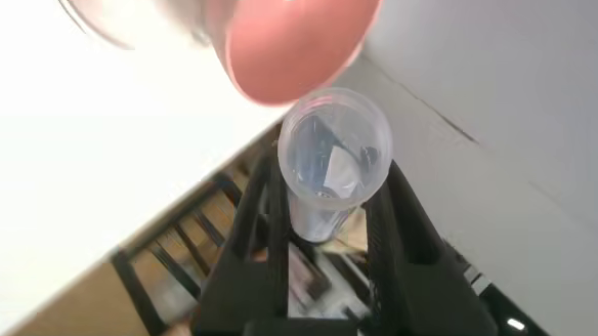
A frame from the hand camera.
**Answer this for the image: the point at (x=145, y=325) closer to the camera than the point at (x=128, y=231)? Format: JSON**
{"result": false}

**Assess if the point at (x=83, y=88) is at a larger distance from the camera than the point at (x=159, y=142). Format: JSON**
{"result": false}

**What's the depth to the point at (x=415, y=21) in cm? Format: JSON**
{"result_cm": 34.6}

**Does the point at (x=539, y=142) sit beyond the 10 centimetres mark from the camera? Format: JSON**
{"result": true}

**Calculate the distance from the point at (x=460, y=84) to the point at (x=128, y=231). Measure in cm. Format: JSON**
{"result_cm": 40.9}

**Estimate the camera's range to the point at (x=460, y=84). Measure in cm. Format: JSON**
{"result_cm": 35.5}

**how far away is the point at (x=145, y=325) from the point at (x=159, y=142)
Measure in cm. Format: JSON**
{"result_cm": 65.6}

